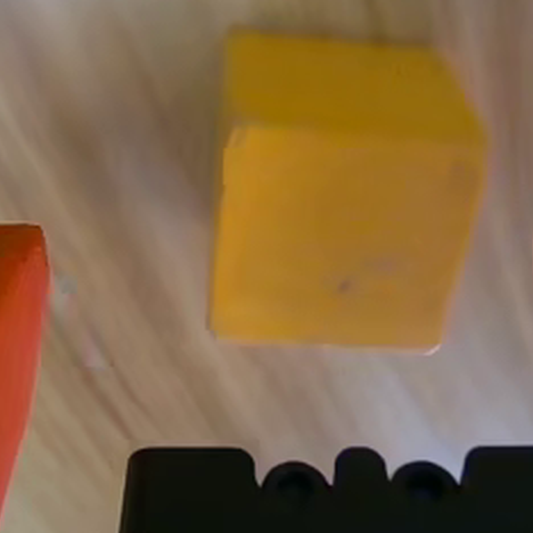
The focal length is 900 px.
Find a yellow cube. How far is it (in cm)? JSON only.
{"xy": [354, 140], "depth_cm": 13.1}
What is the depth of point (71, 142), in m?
0.172
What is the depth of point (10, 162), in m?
0.174
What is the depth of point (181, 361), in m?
0.202
